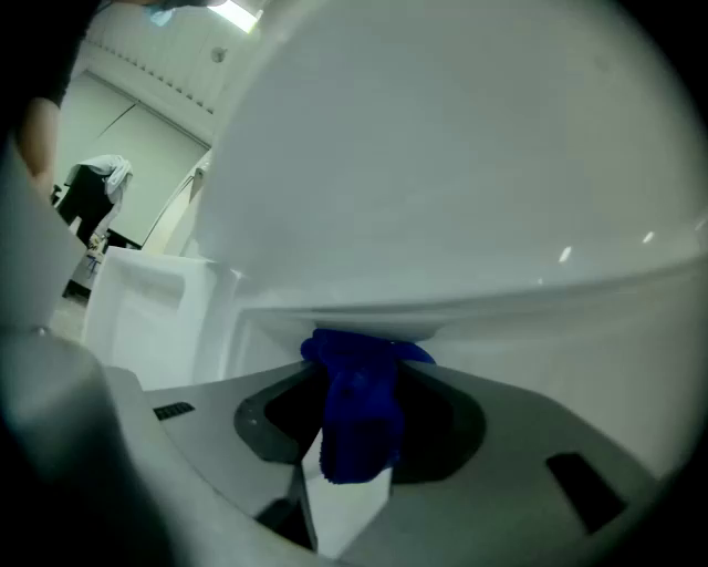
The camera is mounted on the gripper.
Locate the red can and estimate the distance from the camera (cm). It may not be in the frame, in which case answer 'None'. None
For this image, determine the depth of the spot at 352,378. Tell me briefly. Depth: 9.3 centimeters.
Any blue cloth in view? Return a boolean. True
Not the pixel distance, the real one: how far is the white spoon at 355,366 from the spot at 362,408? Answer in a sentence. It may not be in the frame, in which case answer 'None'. None
